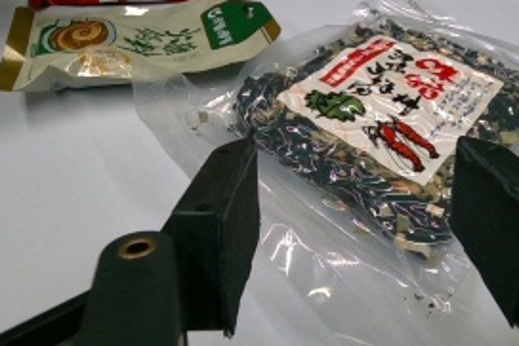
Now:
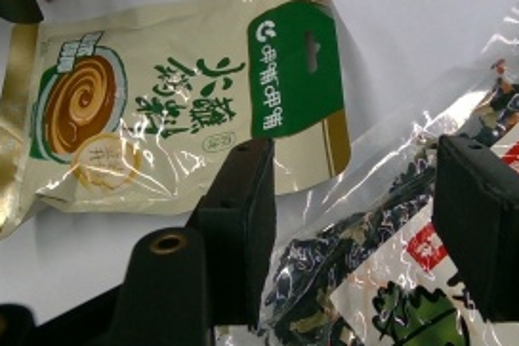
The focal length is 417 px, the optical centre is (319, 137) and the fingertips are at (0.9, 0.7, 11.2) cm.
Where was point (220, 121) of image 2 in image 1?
[186, 50]
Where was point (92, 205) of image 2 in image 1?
[91, 77]
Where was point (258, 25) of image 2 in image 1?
[208, 12]
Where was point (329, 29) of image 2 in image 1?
[257, 3]
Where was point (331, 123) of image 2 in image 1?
[267, 27]
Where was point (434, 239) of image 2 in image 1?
[335, 76]
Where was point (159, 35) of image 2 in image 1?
[135, 19]
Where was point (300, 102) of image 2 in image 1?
[243, 29]
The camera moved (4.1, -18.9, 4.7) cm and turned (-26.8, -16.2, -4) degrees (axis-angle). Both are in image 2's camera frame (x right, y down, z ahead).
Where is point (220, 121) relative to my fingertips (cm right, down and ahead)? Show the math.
In image 1: (186, 50)
Lens distortion: small
With the camera's turn undone = (186, 50) rotated by (26.8, 16.2, 4) degrees = (309, -192)
Parallax in y = -192 - 121 = -313 px
Pixels from centre = -192 - 137 = -329 px
Depth = (focal length × move down - pixels from centre × move ahead) / parallax = (417 × (-18.9) - (-329) × 4.7) / (-313) = (-7881.3 - (-1546.3)) / (-313) = -6335 / (-313) = 20.2 cm
Right of the camera = (x - centre x) × depth / focal length = (220 - 319) × 20.2 / 417 = -4.8 cm
Down from the camera = (y - centre y) × depth / focal length = (121 - 137) × 20.2 / 417 = -0.8 cm
From the fingertips = (right, down, depth) - fingertips = (-4.8, -0.8, 20.2) - (0.9, 0.7, 11.2) = (-5.7, -1.5, 9.0) cm
Between the fingers? no
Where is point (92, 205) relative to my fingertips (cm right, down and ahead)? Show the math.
In image 1: (91, 77)
Lens distortion: small
With the camera's turn undone = (91, 77) rotated by (26.8, 16.2, 4) degrees = (211, -148)
Parallax in y = -148 - 205 = -353 px
Pixels from centre = -148 - 137 = -285 px
Depth = (focal length × move down - pixels from centre × move ahead) / parallax = (417 × (-18.9) - (-285) × 4.7) / (-353) = (-7881.3 - (-1339.5)) / (-353) = -6541.8 / (-353) = 18.5 cm
Right of the camera = (x - centre x) × depth / focal length = (92 - 319) × 18.5 / 417 = -10.1 cm
Down from the camera = (y - centre y) × depth / focal length = (205 - 137) × 18.5 / 417 = 3.0 cm
From the fingertips = (right, down, depth) - fingertips = (-10.1, 3.0, 18.5) - (0.9, 0.7, 11.2) = (-11.0, 2.3, 7.3) cm
Between the fingers? no
